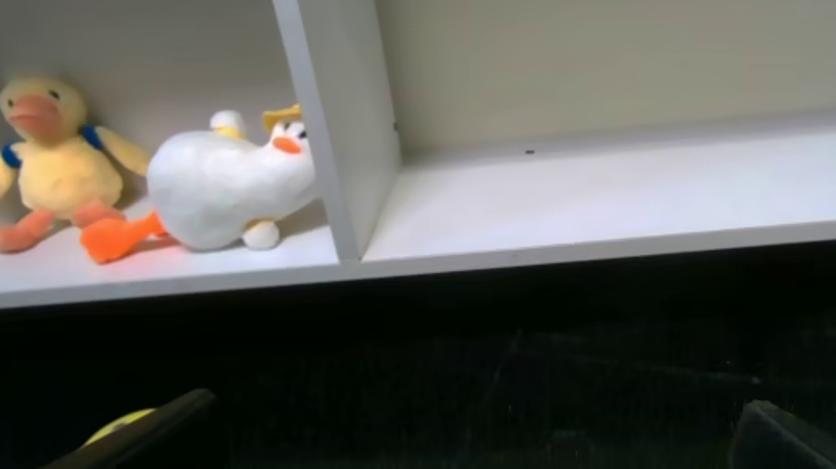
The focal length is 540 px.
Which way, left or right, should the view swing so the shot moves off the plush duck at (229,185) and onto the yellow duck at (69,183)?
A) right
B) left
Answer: B)
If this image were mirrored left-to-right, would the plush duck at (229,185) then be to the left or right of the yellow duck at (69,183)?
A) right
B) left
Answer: B)
